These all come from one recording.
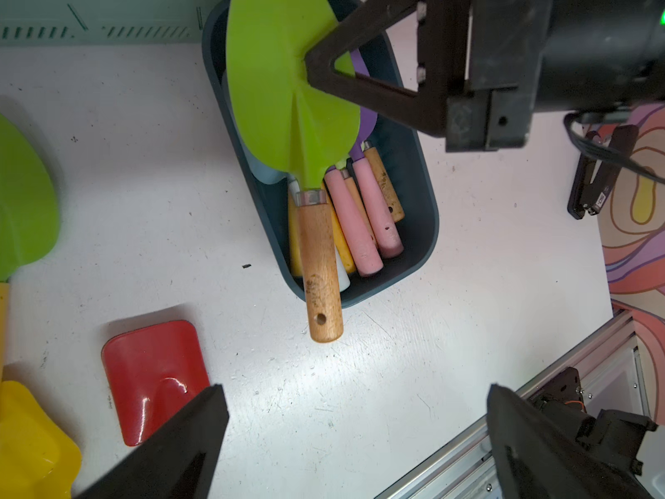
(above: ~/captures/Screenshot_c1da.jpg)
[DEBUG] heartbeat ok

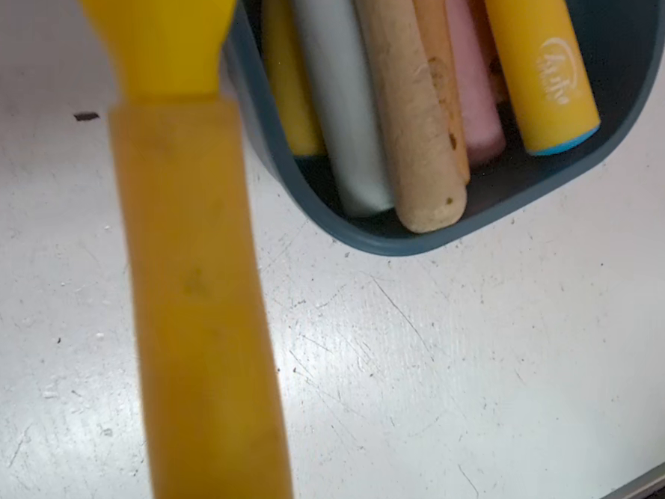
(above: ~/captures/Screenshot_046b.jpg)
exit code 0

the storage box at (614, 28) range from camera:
8.1 in
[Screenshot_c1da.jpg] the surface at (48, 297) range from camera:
9.1 in
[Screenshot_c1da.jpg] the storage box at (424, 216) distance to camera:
11.0 in
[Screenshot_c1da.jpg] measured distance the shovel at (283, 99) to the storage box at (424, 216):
7.0 in
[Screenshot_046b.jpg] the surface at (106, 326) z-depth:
7.6 in
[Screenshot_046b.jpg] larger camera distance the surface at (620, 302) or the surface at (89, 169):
The surface at (620, 302)
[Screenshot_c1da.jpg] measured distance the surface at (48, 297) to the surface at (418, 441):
15.4 in
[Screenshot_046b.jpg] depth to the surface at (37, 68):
6.7 in
